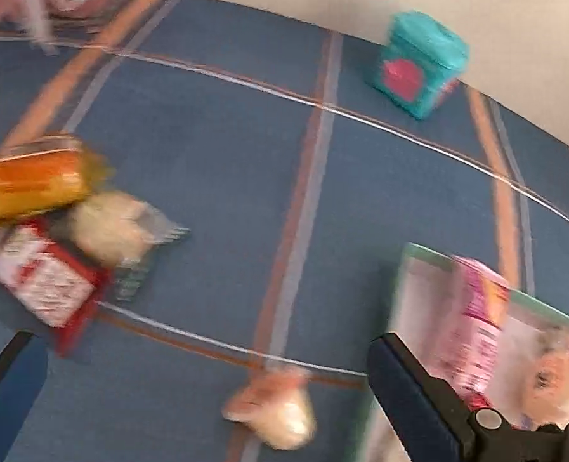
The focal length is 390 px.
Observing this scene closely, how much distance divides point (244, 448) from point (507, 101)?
1.771 ft

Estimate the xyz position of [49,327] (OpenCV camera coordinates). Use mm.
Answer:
(-137, 59, 196)

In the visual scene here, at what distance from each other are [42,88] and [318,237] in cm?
27.0

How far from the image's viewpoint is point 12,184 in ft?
0.637

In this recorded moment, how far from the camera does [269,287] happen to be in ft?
0.830

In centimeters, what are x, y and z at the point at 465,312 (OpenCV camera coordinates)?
(12.4, 5.3, 23.9)

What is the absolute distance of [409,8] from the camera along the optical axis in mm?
404

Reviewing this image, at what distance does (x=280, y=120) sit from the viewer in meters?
0.327

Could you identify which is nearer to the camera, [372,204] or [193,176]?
[193,176]

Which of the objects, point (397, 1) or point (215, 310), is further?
point (397, 1)

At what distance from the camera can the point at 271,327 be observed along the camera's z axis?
9.45 inches

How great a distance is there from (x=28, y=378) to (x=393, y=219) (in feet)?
0.915

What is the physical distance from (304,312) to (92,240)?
14.1cm

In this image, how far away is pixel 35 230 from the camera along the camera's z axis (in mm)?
201

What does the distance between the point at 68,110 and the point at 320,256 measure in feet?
0.766

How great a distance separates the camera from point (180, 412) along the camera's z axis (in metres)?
0.199

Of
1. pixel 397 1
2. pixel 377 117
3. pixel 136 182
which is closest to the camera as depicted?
pixel 136 182

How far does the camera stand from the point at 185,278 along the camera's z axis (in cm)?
23.9

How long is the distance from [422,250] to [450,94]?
0.276 metres

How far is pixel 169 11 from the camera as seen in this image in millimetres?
383

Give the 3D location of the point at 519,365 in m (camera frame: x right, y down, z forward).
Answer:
(0.206, 0.111, 0.275)

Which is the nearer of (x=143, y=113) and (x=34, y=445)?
(x=34, y=445)

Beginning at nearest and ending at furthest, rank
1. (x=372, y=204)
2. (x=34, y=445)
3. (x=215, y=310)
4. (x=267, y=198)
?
(x=34, y=445) → (x=215, y=310) → (x=267, y=198) → (x=372, y=204)
